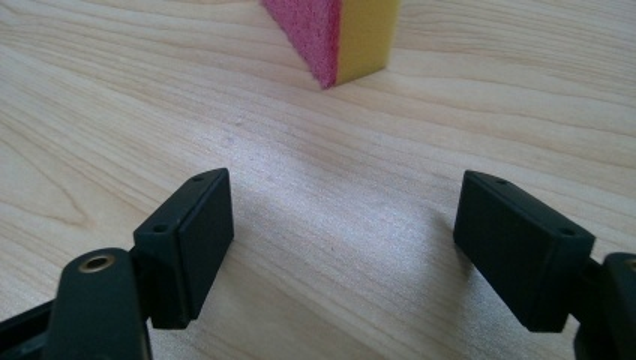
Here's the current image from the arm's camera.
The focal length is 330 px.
1. What's the z-distance of the sponge near (339, 36) from the camera?
11.5 cm.
2. What's the z-distance of pixel (110, 200) from the camera?
11.0 cm.
3. What's the z-distance of pixel (393, 86) from the camera?
13.5 cm.
4. What's the z-distance of pixel (248, 179) from the camera?
11.5 cm.
5. What's the z-distance of pixel (471, 282) from the camera?
9.8 cm.
